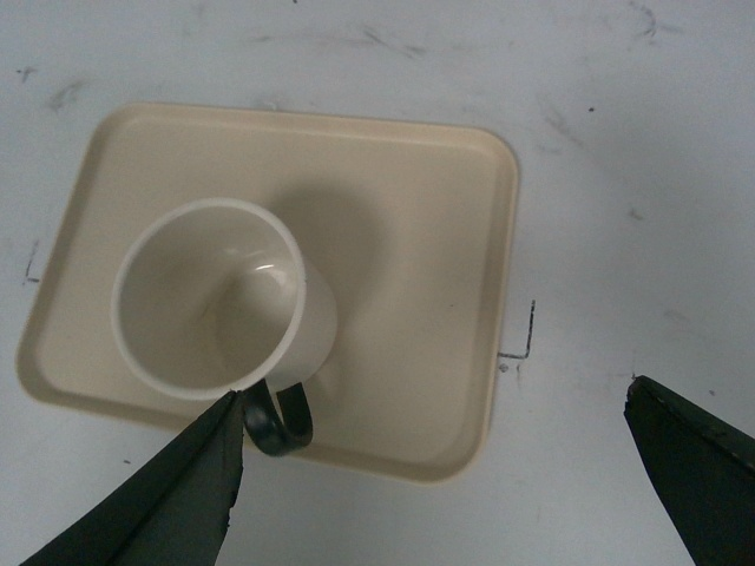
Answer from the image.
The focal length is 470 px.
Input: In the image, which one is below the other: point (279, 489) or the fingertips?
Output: Point (279, 489) appears below the fingertips in the image.
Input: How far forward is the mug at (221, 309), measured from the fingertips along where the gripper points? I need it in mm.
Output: Approx. 180 mm.
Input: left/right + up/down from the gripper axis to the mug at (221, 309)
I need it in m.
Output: It's 0.110 m to the left and 0.094 m down.
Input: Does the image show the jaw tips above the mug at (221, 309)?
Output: No.
